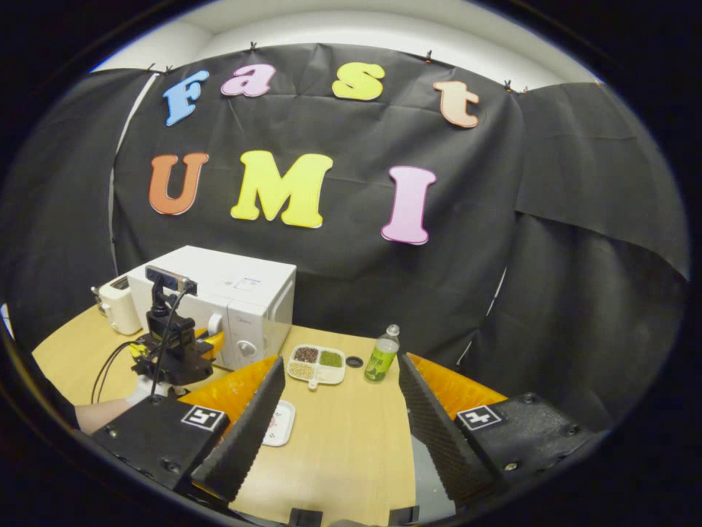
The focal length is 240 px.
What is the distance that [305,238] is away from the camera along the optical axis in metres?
0.82

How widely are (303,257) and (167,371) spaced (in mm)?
647

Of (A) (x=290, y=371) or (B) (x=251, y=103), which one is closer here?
(A) (x=290, y=371)

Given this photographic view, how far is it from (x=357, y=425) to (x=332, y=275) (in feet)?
1.90

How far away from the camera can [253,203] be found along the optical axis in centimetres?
78.2

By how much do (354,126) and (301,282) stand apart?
68.5 cm

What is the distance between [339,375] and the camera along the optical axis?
57.6 cm

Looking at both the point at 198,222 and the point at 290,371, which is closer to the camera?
the point at 290,371

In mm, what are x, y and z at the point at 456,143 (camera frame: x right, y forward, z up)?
(393, 686, 497)

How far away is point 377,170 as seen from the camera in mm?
749

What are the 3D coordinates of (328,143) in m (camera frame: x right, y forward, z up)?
(-0.071, 0.723, 0.481)

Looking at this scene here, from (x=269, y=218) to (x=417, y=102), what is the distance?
0.76 meters

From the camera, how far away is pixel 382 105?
66.5 cm

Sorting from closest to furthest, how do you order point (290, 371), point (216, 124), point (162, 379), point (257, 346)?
1. point (162, 379)
2. point (257, 346)
3. point (290, 371)
4. point (216, 124)

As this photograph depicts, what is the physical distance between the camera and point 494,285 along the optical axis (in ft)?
2.73

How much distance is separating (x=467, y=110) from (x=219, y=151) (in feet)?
3.19

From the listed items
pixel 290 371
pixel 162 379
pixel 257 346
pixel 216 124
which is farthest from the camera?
pixel 216 124

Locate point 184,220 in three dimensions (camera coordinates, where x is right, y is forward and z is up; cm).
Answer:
(-66.0, 75.2, 20.2)

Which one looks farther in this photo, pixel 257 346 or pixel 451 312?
pixel 451 312

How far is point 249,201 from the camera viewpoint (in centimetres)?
77.7

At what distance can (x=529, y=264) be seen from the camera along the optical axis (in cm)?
67.4

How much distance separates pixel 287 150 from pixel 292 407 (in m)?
0.89

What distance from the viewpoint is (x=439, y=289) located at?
0.85 meters
